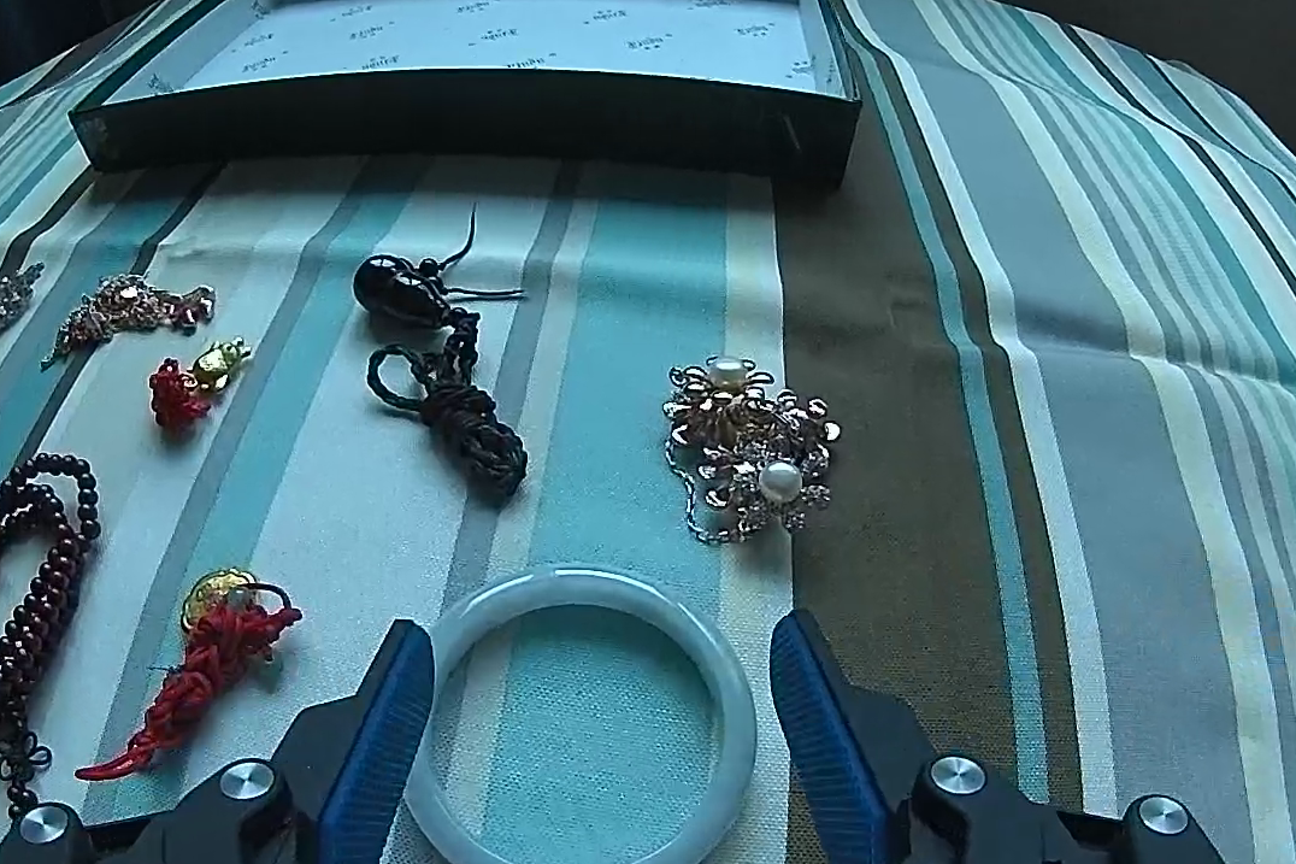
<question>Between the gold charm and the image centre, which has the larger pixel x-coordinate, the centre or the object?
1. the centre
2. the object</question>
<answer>1.</answer>
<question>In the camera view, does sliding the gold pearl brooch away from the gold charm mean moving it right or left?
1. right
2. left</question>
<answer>1.</answer>
